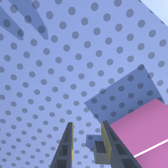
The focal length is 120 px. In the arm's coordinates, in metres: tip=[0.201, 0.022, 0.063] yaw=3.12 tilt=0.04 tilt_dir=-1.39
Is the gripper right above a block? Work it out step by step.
Block: pixel (100, 153)
Going straight down, the gripper lands at: (82, 89)
Gap right in the image ≈ 0.032 m
Gap up in the image ≈ -0.116 m
Image right, in the arm's axes = (cos(yaw), sin(yaw)) = (cos(3.12), sin(3.12)) = (-1.000, 0.022)
Image up, in the arm's axes = (-sin(yaw), cos(yaw)) = (-0.022, -1.000)
Move = gap right × image right + gap up × image up = 0.032 × (-1.000, 0.022) + (-0.116) × (-0.022, -1.000) = (-0.029, 0.117) m
New position = tip + move = (0.201, 0.022) + (-0.029, 0.117) = (0.172, 0.139) m
Length of the move = √((-0.029)² + 0.117²) = 0.121 m
Lined up (within 0.02 m)? 0.121 ≥ 0.02, so no
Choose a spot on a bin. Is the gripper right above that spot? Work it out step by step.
Bin: pixel (153, 133)
Going straight down, the gripper lands at: (82, 89)
Gap right in the image ≈ 0.095 m
Gap up in the image ≈ -0.045 m
Image right, in the arm's axes = (cos(yaw), sin(yaw)) = (cos(3.12), sin(3.12)) = (-1.000, 0.022)
Image up, in the arm's axes = (-sin(yaw), cos(yaw)) = (-0.022, -1.000)
Move = gap right × image right + gap up × image up = 0.095 × (-1.000, 0.022) + (-0.045) × (-0.022, -1.000) = (-0.094, 0.047) m
New position = tip + move = (0.201, 0.022) + (-0.094, 0.047) = (0.107, 0.069) m
Length of the move = √((-0.094)² + 0.047²) = 0.105 m
Lined up (within 0.02 m)? 0.105 ≥ 0.02, so no
